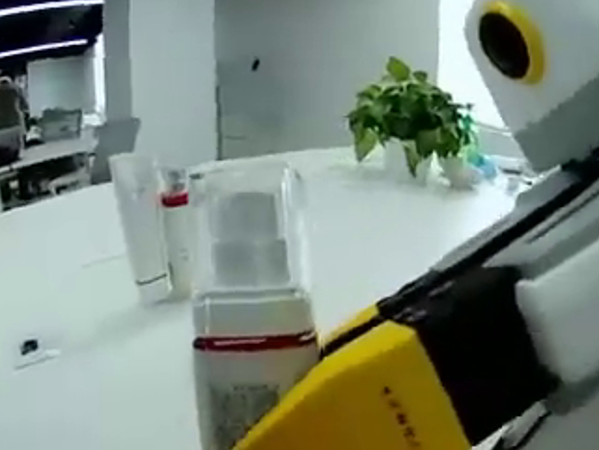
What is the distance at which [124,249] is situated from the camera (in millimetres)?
614

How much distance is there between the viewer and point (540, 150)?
11.5 centimetres

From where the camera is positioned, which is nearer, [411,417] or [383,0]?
[411,417]

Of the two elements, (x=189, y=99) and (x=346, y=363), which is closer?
(x=346, y=363)

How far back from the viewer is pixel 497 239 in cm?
10.9

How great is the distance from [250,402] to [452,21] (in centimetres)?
278.8

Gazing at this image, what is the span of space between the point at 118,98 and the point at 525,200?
315.7 centimetres

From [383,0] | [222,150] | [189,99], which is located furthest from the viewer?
[222,150]

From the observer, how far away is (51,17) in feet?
13.725

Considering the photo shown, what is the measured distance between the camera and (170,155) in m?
2.926

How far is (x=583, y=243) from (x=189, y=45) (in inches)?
125.49

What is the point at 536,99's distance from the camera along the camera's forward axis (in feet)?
0.327

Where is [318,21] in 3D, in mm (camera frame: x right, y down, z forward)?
(176, -1674, 2917)

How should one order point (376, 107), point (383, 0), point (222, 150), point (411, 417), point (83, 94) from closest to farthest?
1. point (411, 417)
2. point (376, 107)
3. point (383, 0)
4. point (222, 150)
5. point (83, 94)

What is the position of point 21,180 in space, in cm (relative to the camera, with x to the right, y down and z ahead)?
(-188.4, -39.9, 222.2)

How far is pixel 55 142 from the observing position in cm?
275.6

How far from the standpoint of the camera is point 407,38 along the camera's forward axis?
2476 millimetres

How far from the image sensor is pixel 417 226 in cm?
74.8

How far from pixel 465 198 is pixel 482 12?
971mm

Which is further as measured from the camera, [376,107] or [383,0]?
[383,0]

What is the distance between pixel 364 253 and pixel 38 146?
3121 mm

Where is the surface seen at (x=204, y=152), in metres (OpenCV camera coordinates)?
(-0.762, -0.611, 3.132)

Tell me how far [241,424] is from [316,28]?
332.1 cm
